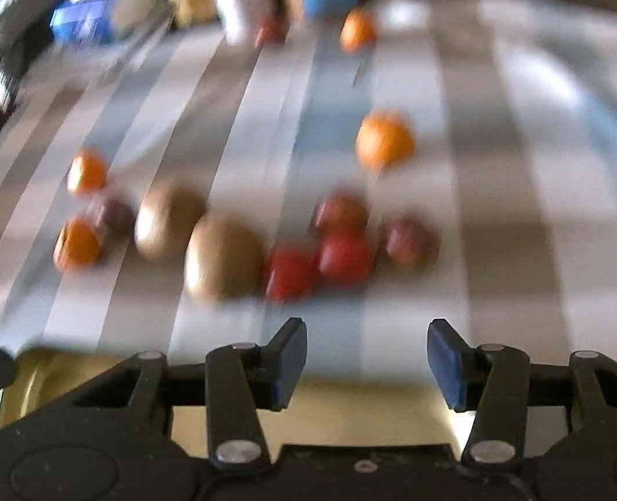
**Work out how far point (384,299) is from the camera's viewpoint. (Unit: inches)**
10.4 in

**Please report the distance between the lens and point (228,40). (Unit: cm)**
48.3 cm

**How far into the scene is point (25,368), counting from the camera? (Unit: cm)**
26.1 cm

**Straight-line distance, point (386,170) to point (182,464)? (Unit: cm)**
29.1 cm

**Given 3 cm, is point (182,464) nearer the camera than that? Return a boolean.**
false

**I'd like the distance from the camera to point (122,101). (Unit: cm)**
45.8 cm

